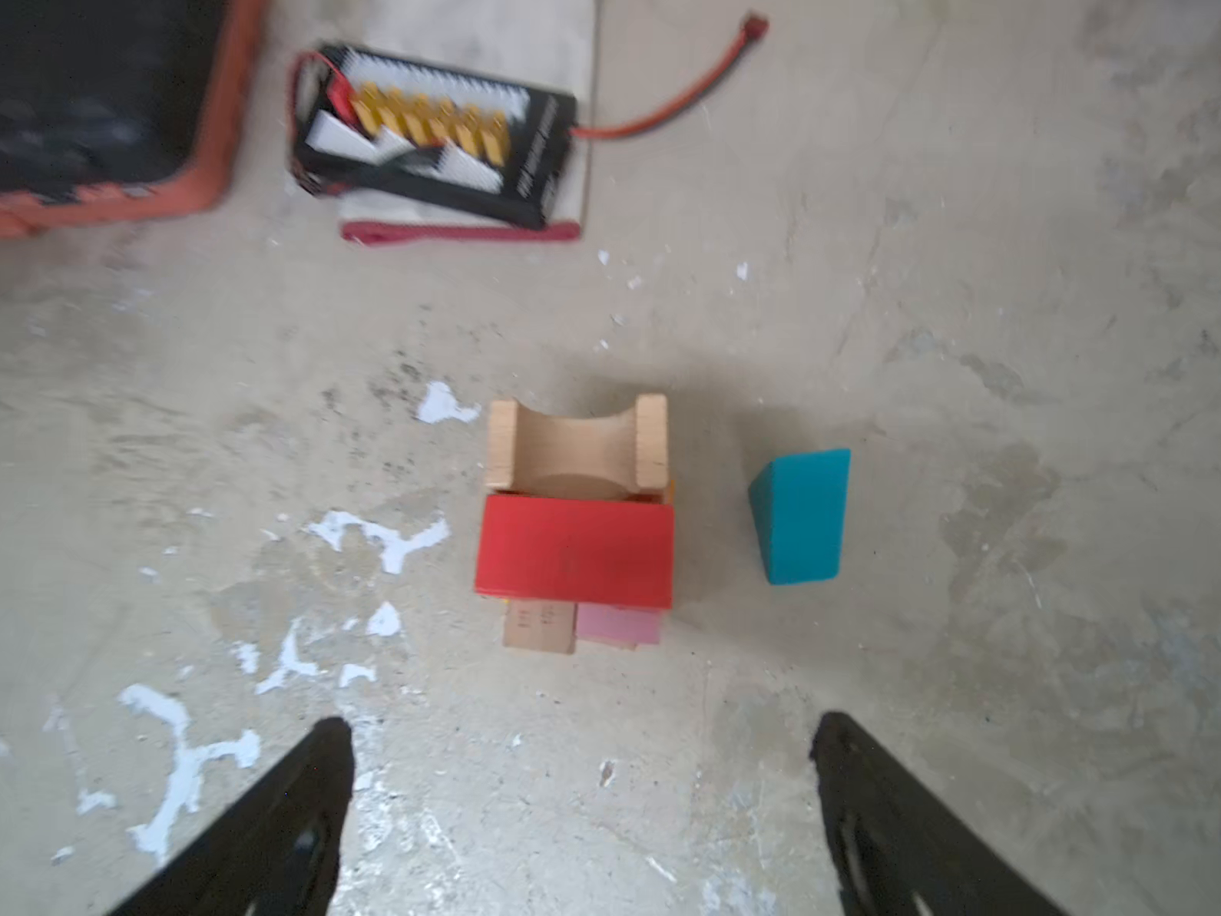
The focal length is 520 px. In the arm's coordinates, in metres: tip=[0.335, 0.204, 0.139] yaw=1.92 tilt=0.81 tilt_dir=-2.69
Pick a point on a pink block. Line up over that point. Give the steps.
Pink block: pixel (612, 623)
Going straight down, the gripper lands at: (604, 692)
Gap right in the picture ≈ 0.005 m
Gap up in the picture ≈ 0.024 m
Picture right, in the arm's axes = (cos(yaw), sin(yaw)) = (cos(1.92), sin(1.92)) = (-0.342, 0.940)
Picture up, in the arm's axes = (-sin(yaw), cos(yaw)) = (-0.940, -0.342)
Move = gap right × picture right + gap up × picture up = 0.005 × (-0.342, 0.940) + 0.024 × (-0.940, -0.342) = (-0.024, -0.004) m
New position = tip + move = (0.335, 0.204) + (-0.024, -0.004) = (0.311, 0.200) m
Length of the move = √((-0.024)² + (-0.004)²) = 0.024 m
Lined up before moving (within 0.02 m)? 0.024 ≥ 0.02, so no
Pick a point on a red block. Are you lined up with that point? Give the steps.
Red block: pixel (560, 549)
Going straight down, the gripper lands at: (604, 692)
Gap right in the picture ≈ -0.009 m
Gap up in the picture ≈ 0.043 m
Picture right, in the arm's axes = (cos(yaw), sin(yaw)) = (cos(1.92), sin(1.92)) = (-0.342, 0.940)
Picture up, in the arm's axes = (-sin(yaw), cos(yaw)) = (-0.940, -0.342)
Move = gap right × picture right + gap up × picture up = -0.009 × (-0.342, 0.940) + 0.043 × (-0.940, -0.342) = (-0.037, -0.023) m
New position = tip + move = (0.335, 0.204) + (-0.037, -0.023) = (0.298, 0.181) m
Length of the move = √((-0.037)² + (-0.023)²) = 0.044 m
Lined up (within 0.02 m)? 0.044 ≥ 0.02, so no
